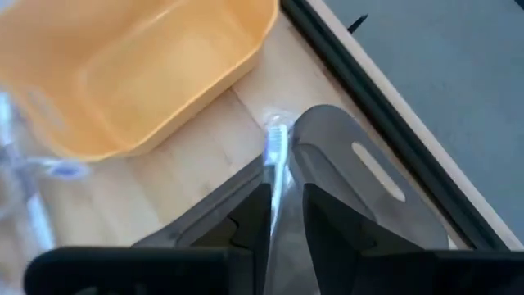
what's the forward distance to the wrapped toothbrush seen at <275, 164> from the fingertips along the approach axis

Approximately 3.6 in.

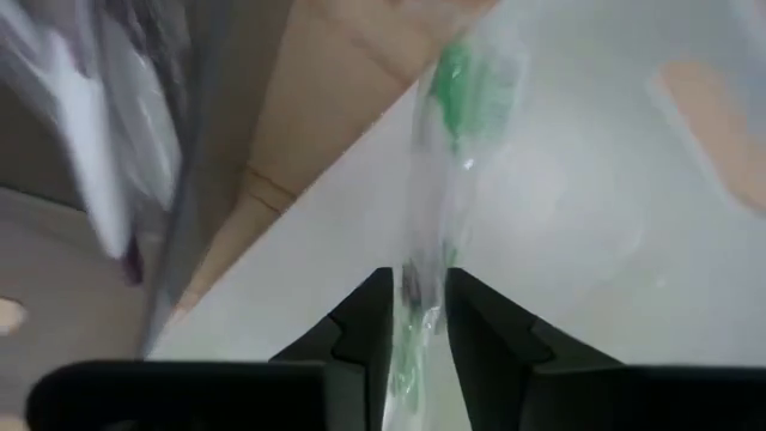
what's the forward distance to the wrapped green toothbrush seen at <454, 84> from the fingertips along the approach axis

Approximately 2.4 in.

